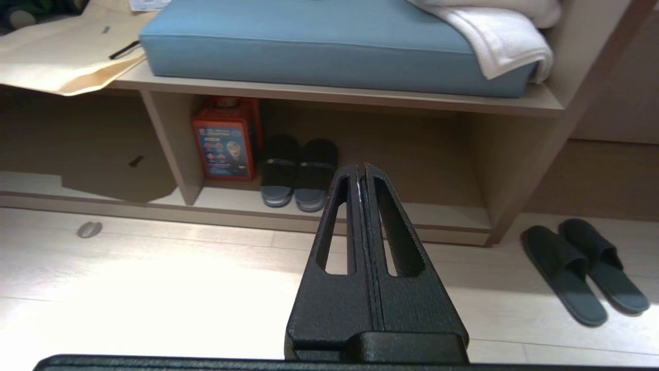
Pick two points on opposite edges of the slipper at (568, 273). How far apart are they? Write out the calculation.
Physical span ≈ 10.6 cm
Endpoints: (551, 287), (587, 259)
Span in the image = √((587 - 551)² + (287 - 259)²) = 46 px
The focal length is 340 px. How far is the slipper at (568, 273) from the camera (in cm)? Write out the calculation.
Depth = focal length × physical span / span in the image = 340 × 10.6 / 46 = 78.3 cm
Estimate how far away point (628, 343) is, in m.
0.73
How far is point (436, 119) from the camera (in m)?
1.16
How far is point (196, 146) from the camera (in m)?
0.86
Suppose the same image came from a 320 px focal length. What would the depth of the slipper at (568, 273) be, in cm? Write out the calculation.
Depth = focal length × physical span / span in the image = 320 × 10.6 / 46 = 73.7 cm
